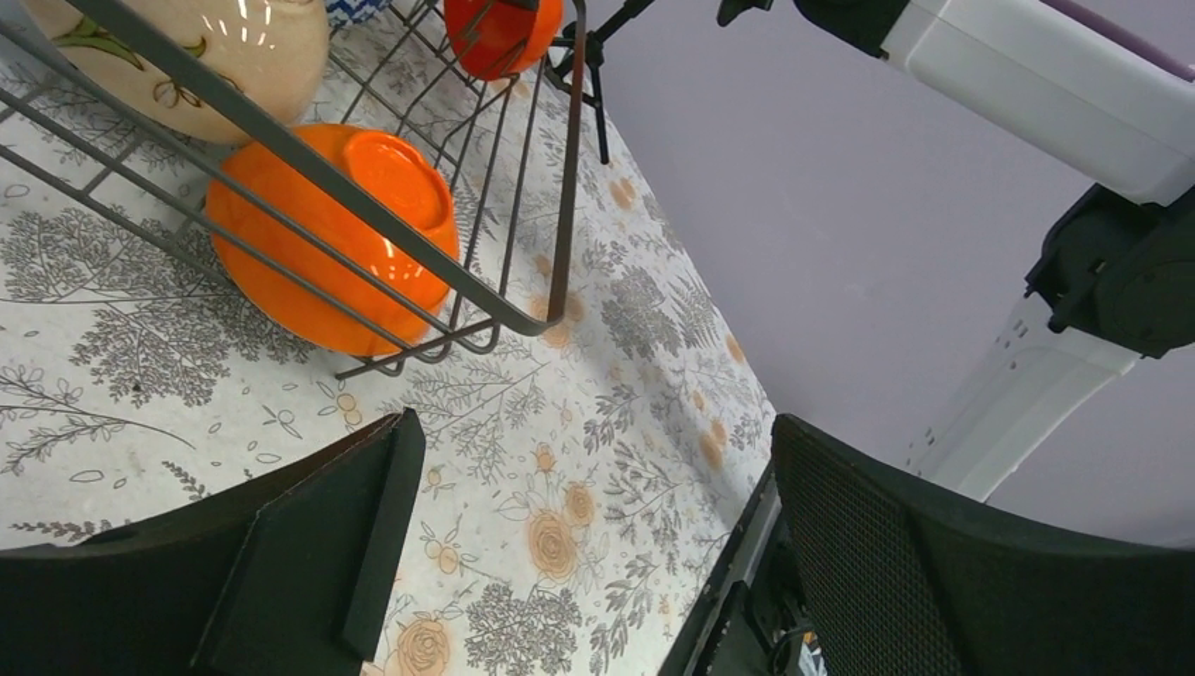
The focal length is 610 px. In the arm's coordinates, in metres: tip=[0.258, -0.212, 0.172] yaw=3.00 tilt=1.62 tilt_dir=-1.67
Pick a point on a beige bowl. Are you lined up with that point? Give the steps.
Beige bowl: pixel (255, 38)
Where the gripper would land if lowered vertically: (269, 591)
Gap right in the image ≈ -0.114 m
Gap up in the image ≈ 0.170 m
Image right, in the arm's axes = (cos(yaw), sin(yaw)) = (cos(3.00), sin(3.00)) = (-0.990, 0.141)
Image up, in the arm's axes = (-sin(yaw), cos(yaw)) = (-0.141, -0.990)
Move = gap right × image right + gap up × image up = -0.114 × (-0.990, 0.141) + 0.170 × (-0.141, -0.990) = (0.089, -0.184) m
Target = tip + move = (0.258, -0.212) + (0.089, -0.184) = (0.347, -0.396) m
Length of the move = √(0.089² + (-0.184)²) = 0.204 m
Lined up (within 0.02 m)? 0.204 ≥ 0.02, so no
